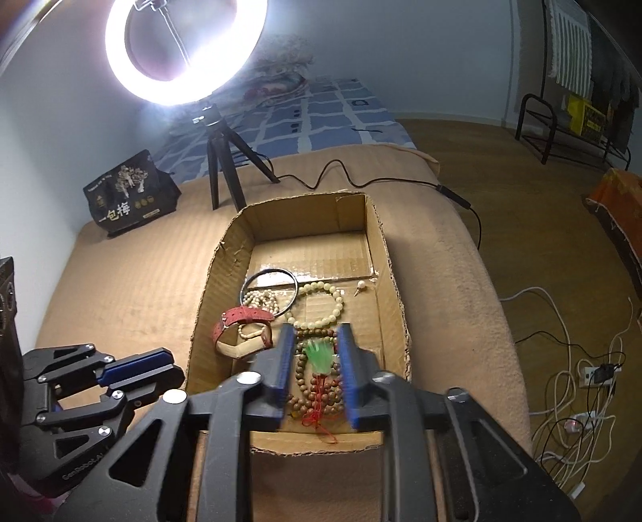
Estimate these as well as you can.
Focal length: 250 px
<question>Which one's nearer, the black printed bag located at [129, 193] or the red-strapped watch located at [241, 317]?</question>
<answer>The red-strapped watch is closest.</answer>
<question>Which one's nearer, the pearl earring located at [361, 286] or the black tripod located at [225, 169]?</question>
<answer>The pearl earring is closest.</answer>
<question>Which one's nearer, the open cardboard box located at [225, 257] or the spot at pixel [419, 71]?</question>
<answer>The open cardboard box located at [225, 257] is closest.</answer>
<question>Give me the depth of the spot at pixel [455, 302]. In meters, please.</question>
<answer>About 0.245 m from the camera.</answer>
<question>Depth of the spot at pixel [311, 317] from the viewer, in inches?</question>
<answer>Close to 10.1 in.</answer>
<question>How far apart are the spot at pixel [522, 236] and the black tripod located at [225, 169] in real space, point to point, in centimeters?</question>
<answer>Around 94.2 cm.</answer>
